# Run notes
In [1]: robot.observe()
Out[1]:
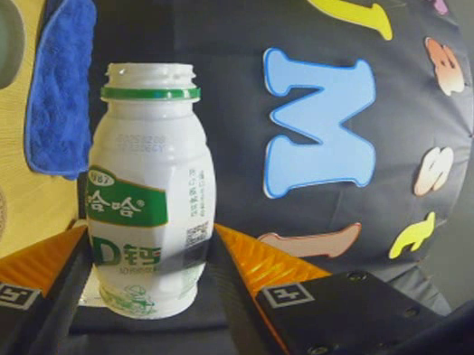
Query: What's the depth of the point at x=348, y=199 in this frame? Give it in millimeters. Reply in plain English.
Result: Along the camera's viewing axis, the point at x=348, y=199 is 674 mm out.
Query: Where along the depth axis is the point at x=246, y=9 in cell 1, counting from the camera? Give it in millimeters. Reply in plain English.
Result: The depth at the point at x=246, y=9 in cell 1 is 589 mm.
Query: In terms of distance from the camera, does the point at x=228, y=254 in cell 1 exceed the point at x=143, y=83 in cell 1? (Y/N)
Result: Y
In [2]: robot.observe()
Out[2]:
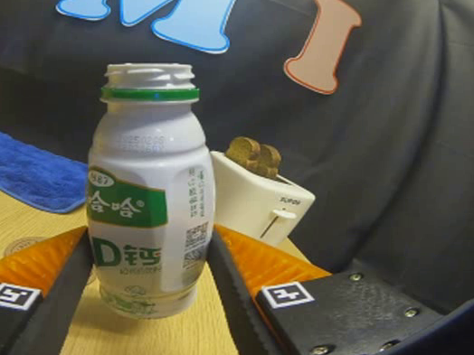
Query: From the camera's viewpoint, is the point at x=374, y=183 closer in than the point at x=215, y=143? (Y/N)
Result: N
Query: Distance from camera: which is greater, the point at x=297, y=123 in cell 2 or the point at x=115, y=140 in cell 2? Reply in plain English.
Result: Comparing how far the point at x=297, y=123 in cell 2 and the point at x=115, y=140 in cell 2 are from the camera, the farther is the point at x=297, y=123 in cell 2.
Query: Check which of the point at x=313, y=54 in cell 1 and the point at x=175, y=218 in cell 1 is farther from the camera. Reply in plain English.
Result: Between the point at x=313, y=54 in cell 1 and the point at x=175, y=218 in cell 1, the one lying at greater depth is the point at x=313, y=54 in cell 1.
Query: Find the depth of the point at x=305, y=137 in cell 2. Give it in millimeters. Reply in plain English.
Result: The point at x=305, y=137 in cell 2 sits 632 mm from the camera.
